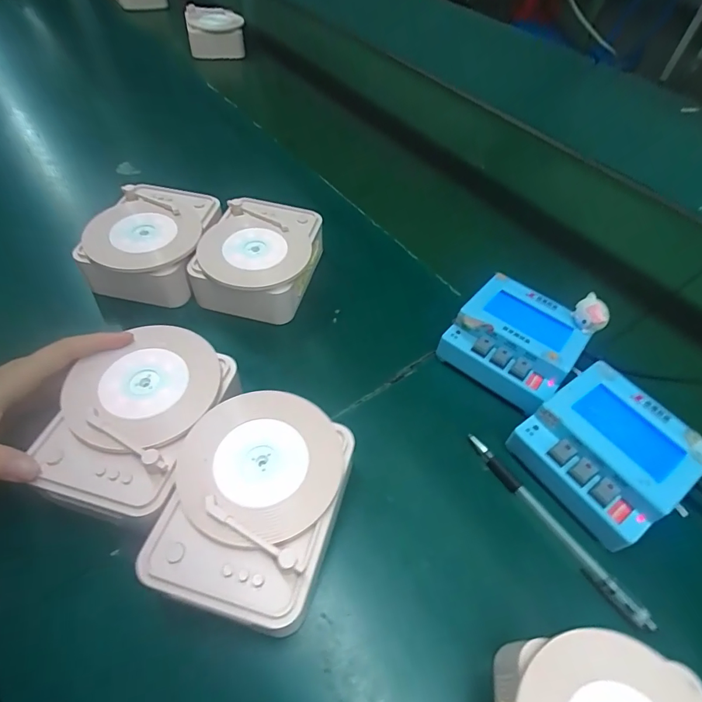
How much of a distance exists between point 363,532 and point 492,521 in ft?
0.315

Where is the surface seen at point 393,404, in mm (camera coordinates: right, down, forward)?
(36, 45, 359)

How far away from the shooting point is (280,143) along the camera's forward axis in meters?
1.110

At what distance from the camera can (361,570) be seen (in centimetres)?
31.5

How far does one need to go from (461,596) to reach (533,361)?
0.187 meters

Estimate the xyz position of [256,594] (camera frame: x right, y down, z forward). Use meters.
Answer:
(-0.052, 0.133, 0.231)

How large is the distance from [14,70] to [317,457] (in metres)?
1.743

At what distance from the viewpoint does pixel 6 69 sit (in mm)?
1362

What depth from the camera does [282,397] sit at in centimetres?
29.9

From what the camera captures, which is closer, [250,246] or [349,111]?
[250,246]

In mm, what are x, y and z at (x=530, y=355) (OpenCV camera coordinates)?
(147, 4, 349)

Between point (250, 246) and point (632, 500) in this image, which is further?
point (250, 246)

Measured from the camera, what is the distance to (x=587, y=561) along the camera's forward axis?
0.287 metres

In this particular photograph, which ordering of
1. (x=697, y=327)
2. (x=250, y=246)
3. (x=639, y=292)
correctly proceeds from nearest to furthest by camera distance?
(x=250, y=246), (x=697, y=327), (x=639, y=292)

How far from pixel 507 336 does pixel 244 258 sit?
0.788 feet

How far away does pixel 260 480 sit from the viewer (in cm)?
26.5

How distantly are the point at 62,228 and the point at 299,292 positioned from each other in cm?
140.5

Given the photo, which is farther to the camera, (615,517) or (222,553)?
(615,517)

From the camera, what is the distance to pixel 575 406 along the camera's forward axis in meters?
0.316

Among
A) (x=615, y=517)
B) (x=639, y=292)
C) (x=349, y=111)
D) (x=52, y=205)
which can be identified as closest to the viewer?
(x=615, y=517)

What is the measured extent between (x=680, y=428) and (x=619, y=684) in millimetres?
181

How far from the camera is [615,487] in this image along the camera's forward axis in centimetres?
28.8

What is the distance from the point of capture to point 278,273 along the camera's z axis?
37.6cm
